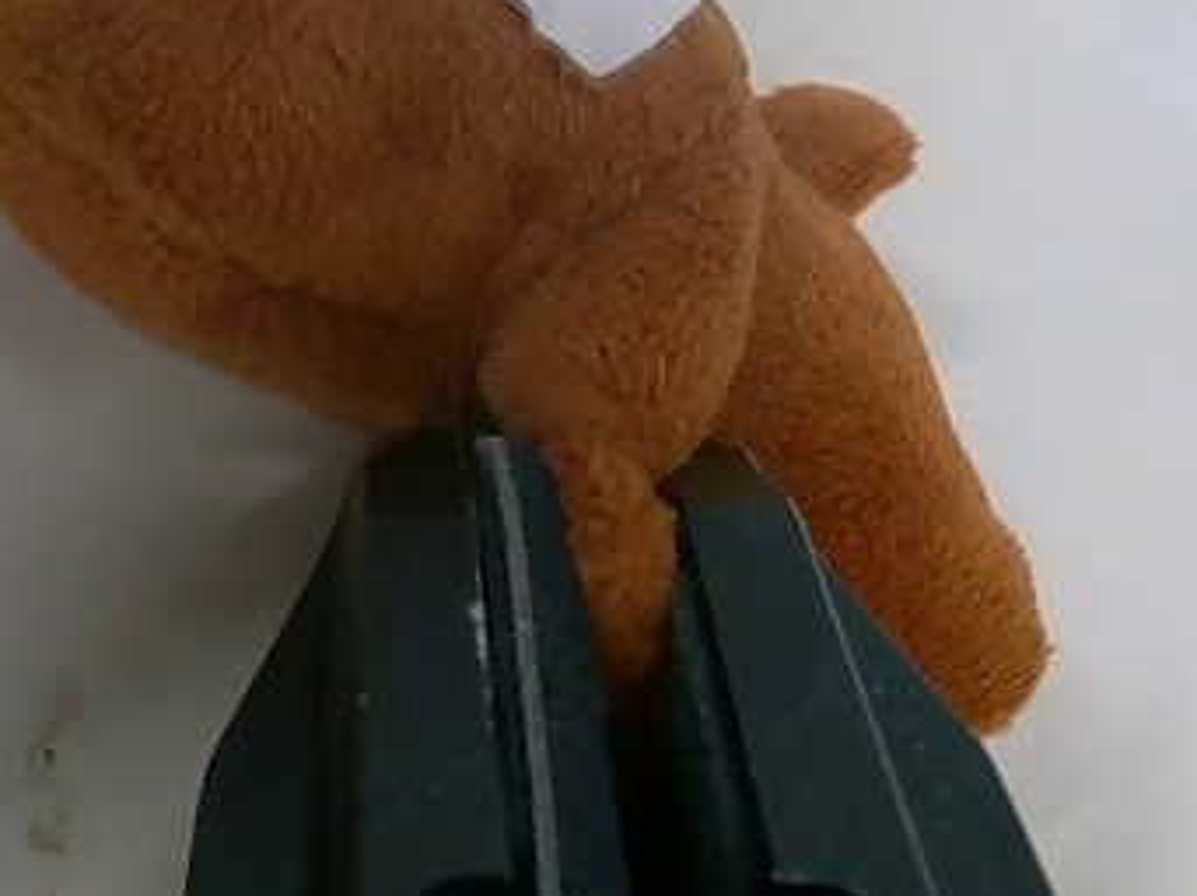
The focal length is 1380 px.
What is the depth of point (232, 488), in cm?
11.1
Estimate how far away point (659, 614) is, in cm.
7.4
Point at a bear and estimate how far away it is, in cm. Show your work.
Pixel: (421, 159)
Edges: (368, 436), (737, 33)
Span in pixels = sqrt((737 - 368)**2 + (436 - 33)**2) = 546 px
Real span ~ 4.1 cm
Distance from the camera = focal length * real span / span in pixels = 1380 * 4.1 / 546 = 10.4 cm
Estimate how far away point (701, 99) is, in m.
0.099
